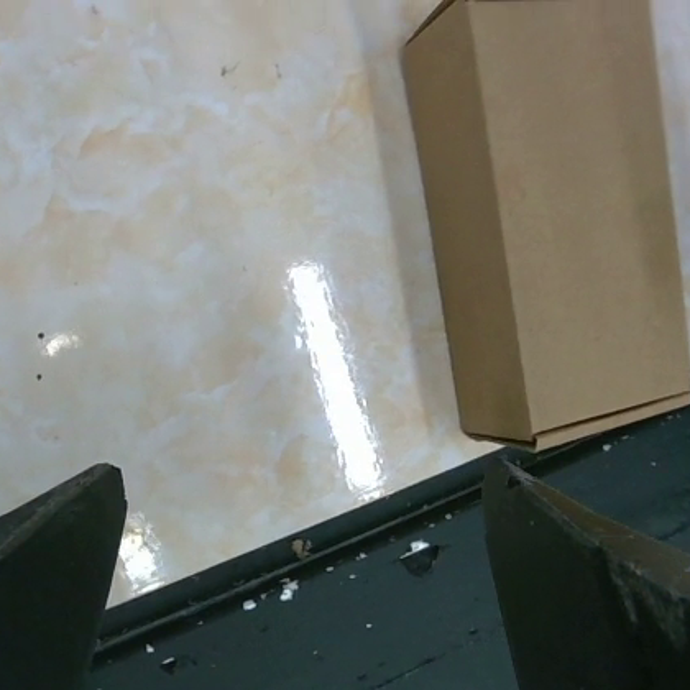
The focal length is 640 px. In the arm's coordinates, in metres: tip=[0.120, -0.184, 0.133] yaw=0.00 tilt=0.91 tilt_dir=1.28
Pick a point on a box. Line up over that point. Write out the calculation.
Box: at (534, 94)
Where the gripper would land: (201, 437)
Error right in the image ≈ 0.123 m
Error up in the image ≈ 0.138 m
Image right, in the arm's axes = (cos(yaw), sin(yaw)) = (cos(0.00), sin(0.00)) = (1.000, 0.000)
Image up, in the arm's axes = (-sin(yaw), cos(yaw)) = (0.000, 1.000)
Move = error right × image right + error up × image up = 0.123 × (1.000, 0.000) + 0.138 × (0.000, 1.000) = (0.123, 0.138) m
Target = tip + move = (0.120, -0.184) + (0.123, 0.138) = (0.243, -0.046) m
Length of the move = √(0.123² + 0.138²) = 0.185 m
Lined up before moving (within 0.02 m)? 0.185 ≥ 0.02, so no
